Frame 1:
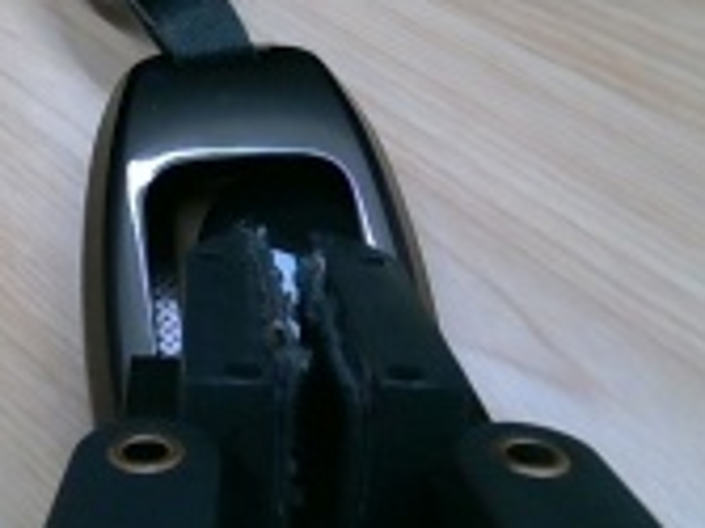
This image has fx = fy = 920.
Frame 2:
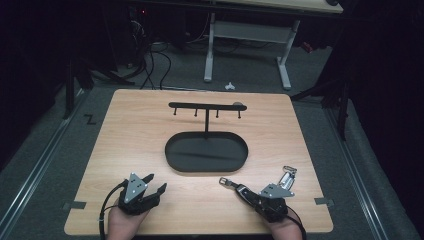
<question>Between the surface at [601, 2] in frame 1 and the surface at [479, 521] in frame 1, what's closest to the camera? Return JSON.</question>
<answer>{"answer": "surface at [479, 521] in frame 1"}</answer>
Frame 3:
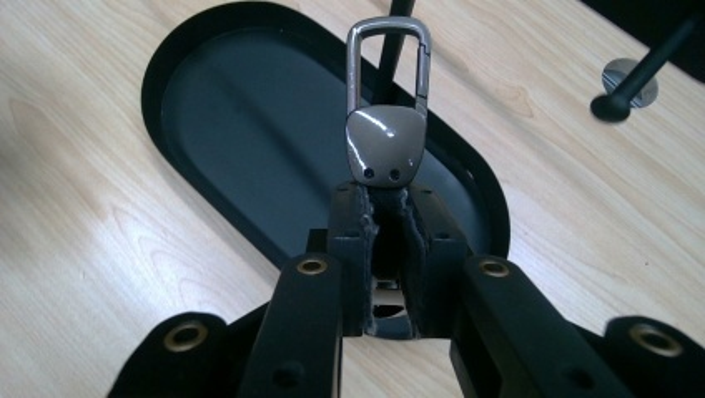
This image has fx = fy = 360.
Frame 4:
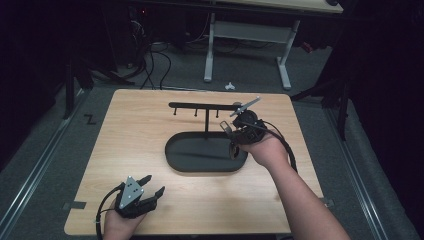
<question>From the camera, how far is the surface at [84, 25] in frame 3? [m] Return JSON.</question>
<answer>{"answer_m": 0.301}</answer>
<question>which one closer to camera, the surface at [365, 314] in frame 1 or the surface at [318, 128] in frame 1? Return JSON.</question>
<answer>{"answer": "surface at [365, 314] in frame 1"}</answer>
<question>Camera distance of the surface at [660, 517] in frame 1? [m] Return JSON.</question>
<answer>{"answer_m": 0.116}</answer>
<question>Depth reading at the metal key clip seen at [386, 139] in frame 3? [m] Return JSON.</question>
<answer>{"answer_m": 0.098}</answer>
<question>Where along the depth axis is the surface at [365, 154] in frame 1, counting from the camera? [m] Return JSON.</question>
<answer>{"answer_m": 0.104}</answer>
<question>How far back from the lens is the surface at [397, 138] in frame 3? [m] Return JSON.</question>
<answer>{"answer_m": 0.098}</answer>
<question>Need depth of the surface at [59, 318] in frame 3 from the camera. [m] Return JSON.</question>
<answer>{"answer_m": 0.244}</answer>
